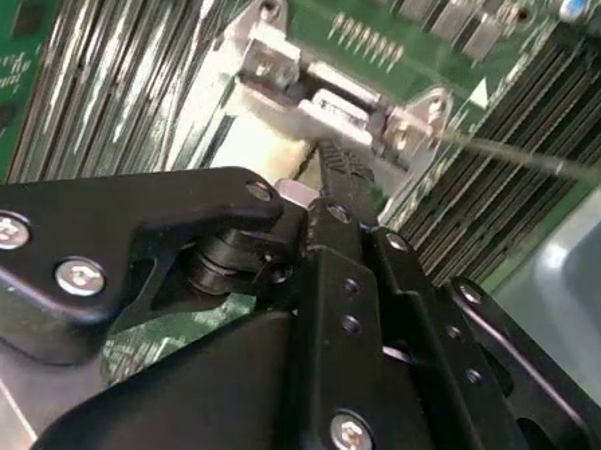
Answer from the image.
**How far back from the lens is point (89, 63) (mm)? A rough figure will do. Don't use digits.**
one hundred forty-eight millimetres

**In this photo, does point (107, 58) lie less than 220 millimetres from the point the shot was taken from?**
yes

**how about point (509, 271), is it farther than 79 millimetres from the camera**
yes

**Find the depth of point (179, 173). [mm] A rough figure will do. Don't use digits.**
one hundred three millimetres

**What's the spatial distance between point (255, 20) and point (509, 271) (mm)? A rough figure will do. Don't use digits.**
one hundred twenty-three millimetres

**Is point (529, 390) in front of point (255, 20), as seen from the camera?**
yes

